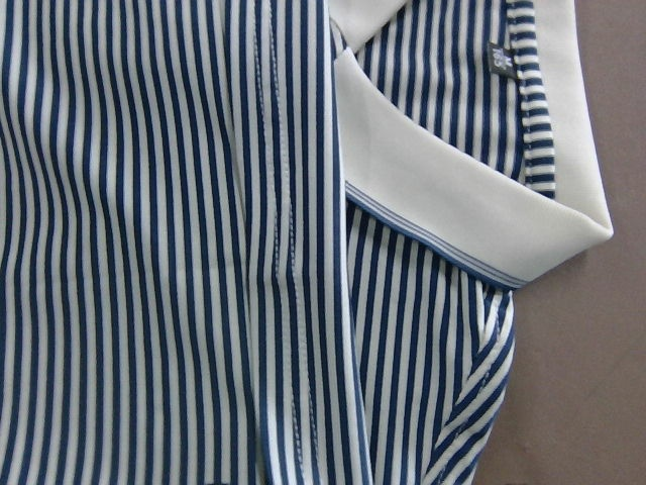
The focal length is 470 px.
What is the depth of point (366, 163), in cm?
18.9
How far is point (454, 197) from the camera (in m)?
0.182
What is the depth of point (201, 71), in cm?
18.8
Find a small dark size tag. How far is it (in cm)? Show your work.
Position in the image: (501, 58)
Edge pixels: (502, 46), (502, 75)
Apparent span = 75 - 46 = 29 px
Real span: about 1.2 cm
Depth = focal length * real span / apparent span = 470 * 1.2 / 29 = 19.4 cm
